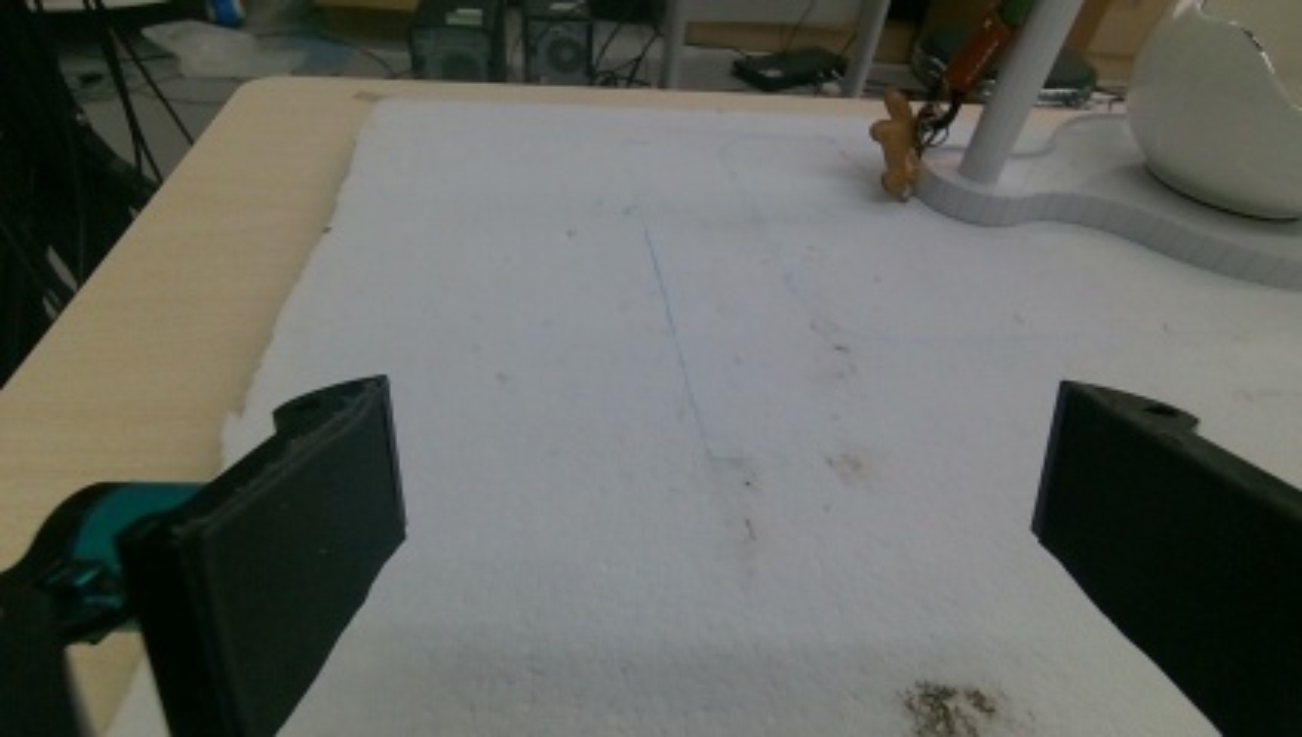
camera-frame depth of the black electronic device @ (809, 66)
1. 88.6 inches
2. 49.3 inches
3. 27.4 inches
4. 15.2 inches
1
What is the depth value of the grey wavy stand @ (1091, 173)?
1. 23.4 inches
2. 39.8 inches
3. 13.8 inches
3
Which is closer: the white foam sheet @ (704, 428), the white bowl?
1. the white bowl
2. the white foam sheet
2
